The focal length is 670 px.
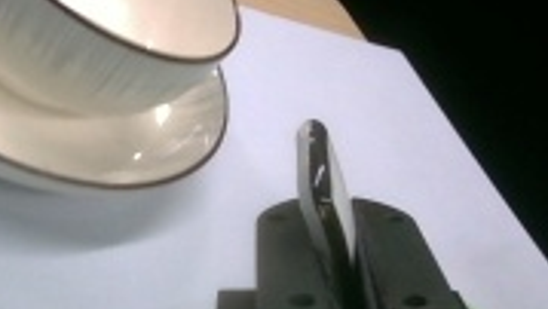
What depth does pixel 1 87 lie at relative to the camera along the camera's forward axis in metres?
0.257

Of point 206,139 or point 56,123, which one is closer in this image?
point 56,123

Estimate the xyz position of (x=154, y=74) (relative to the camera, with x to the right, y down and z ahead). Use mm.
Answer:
(-40, -26, 226)

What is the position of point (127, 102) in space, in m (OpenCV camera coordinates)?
(-0.051, -0.018, 0.235)

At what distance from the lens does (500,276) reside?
1.572 ft

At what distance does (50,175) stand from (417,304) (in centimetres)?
16.1

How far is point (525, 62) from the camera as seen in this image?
1326mm

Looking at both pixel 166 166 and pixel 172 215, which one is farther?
pixel 172 215

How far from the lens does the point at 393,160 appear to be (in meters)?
0.480

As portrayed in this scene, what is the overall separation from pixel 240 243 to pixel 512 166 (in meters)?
1.141

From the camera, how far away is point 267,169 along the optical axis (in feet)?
1.187

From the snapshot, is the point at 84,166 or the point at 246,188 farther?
the point at 246,188

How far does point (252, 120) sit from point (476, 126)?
1092mm

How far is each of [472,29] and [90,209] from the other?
1.266 m

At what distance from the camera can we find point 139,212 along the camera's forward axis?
0.895ft

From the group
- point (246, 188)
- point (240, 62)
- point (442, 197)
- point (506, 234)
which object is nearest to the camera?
point (246, 188)

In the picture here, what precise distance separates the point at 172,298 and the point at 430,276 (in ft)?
0.617

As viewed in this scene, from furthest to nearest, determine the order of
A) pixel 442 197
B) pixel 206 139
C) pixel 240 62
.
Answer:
pixel 442 197 → pixel 240 62 → pixel 206 139

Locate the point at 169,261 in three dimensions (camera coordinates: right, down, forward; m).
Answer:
(-0.042, 0.044, 0.267)

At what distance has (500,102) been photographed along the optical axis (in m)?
1.353

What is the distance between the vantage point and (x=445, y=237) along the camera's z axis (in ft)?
1.509

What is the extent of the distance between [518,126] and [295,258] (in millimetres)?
1331

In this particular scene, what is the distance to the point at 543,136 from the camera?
4.260 feet
